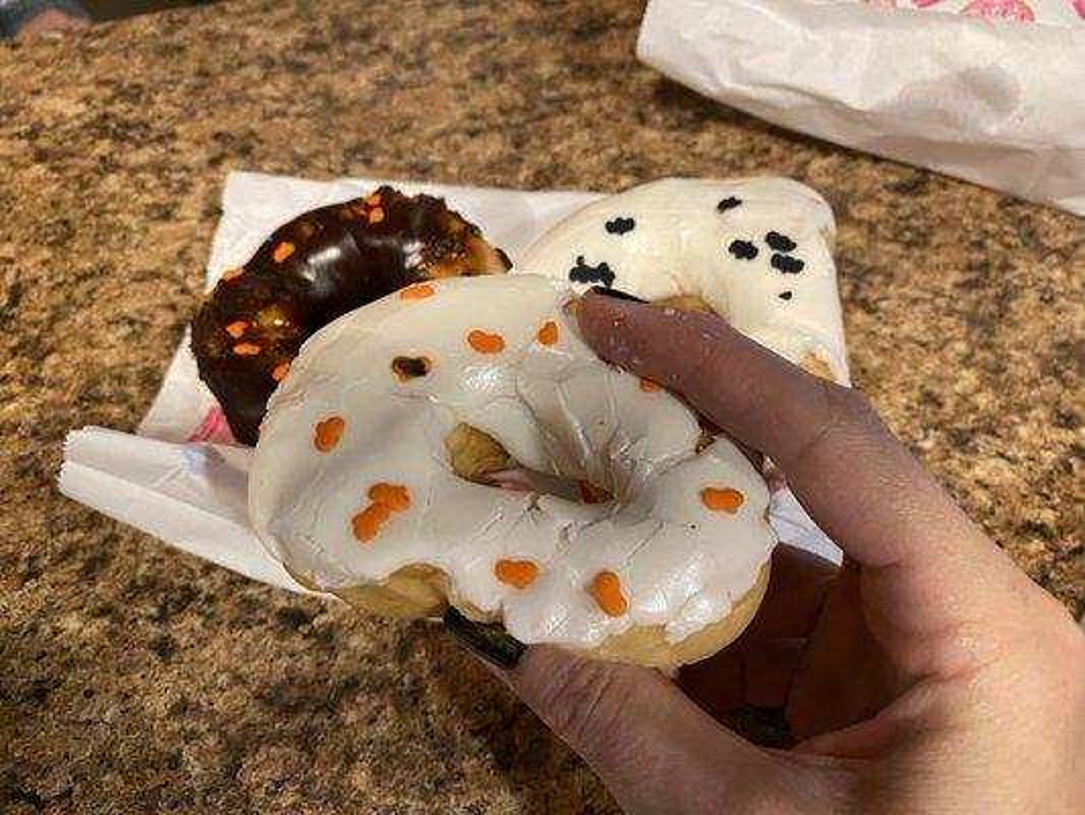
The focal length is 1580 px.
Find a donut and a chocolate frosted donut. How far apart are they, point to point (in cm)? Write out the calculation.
Donut: at (448, 459), depth ≈ 27.9 cm
Chocolate frosted donut: at (322, 288), depth ≈ 35.7 cm
Gap in the image plane ≈ 4.9 cm
Depth gap = 35.7 - 27.9 = 7.8 cm
Straight-line distance = √(gap in the image plane² + depth gap²) = √(4.9² + 7.8²) = 9.2 cm
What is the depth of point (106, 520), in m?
0.357
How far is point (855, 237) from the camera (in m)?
0.420
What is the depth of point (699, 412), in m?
0.279
